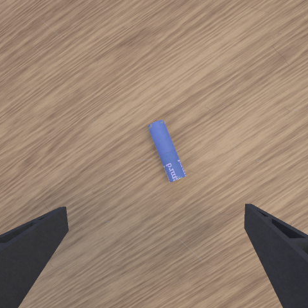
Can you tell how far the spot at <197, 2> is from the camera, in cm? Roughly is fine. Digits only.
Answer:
21
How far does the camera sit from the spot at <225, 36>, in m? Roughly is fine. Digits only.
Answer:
0.20
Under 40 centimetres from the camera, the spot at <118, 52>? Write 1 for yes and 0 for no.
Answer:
1
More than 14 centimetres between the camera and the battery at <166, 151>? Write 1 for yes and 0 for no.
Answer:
1
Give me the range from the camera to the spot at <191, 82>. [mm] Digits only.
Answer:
205
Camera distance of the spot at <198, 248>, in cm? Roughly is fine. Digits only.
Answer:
19
